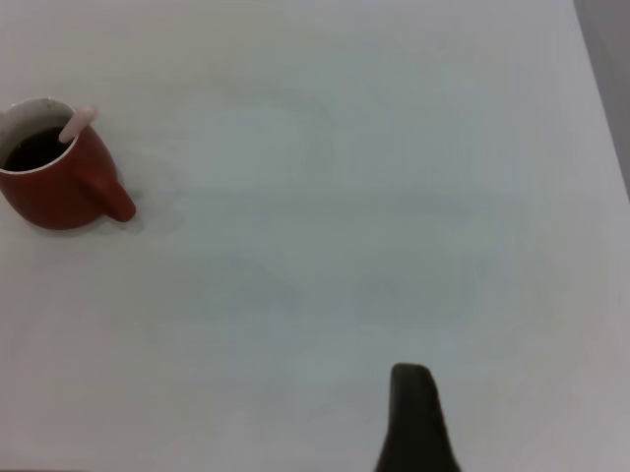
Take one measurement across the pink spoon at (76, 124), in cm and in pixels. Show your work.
Real size ≈ 4.3 cm
Opposite edges: (62, 141), (92, 106)
Size in pixels = sqrt((92 - 62)^2 + (141 - 106)^2) = 46 px
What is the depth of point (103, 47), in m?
0.675
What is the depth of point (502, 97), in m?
0.639
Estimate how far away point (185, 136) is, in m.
0.613
